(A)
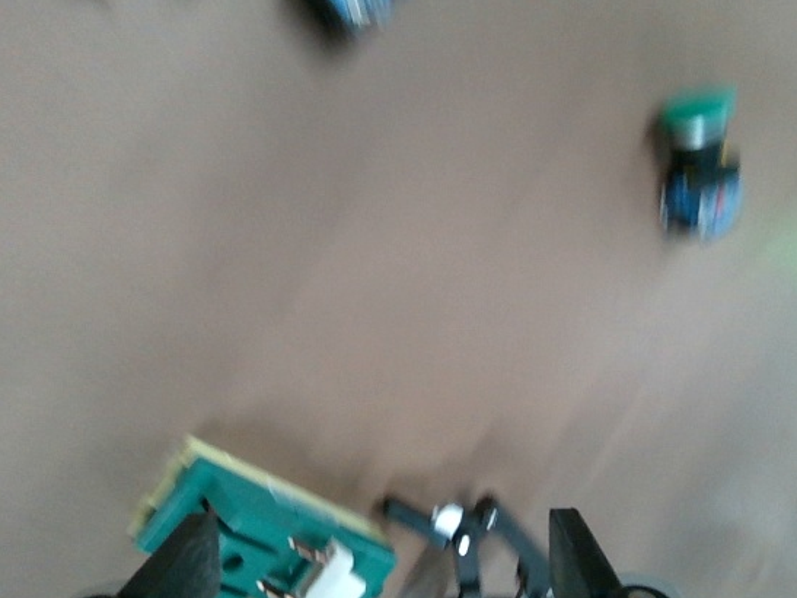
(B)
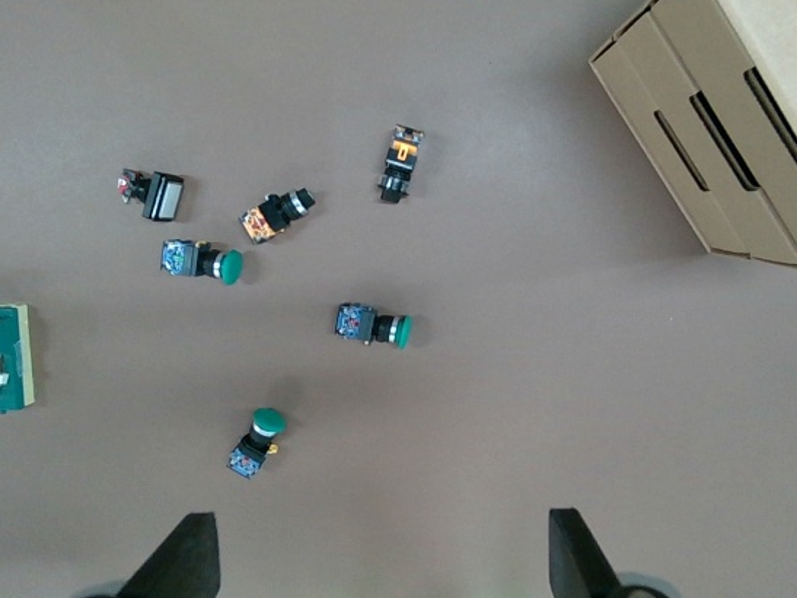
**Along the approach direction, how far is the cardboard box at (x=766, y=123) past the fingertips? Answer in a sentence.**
Looking down the gripper's axis, the fingertips are behind the cardboard box at (x=766, y=123) by 21.9 cm.

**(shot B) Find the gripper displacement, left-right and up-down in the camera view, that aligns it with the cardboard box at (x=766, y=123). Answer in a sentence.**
In the wrist camera view, aligning the jaws with the cardboard box at (x=766, y=123) takes a move of 23.9 cm to the right and 16.0 cm up.

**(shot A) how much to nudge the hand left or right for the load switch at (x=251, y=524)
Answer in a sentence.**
The left/right displacement of the load switch at (x=251, y=524) relative to the tool tip is 5.8 cm to the left.

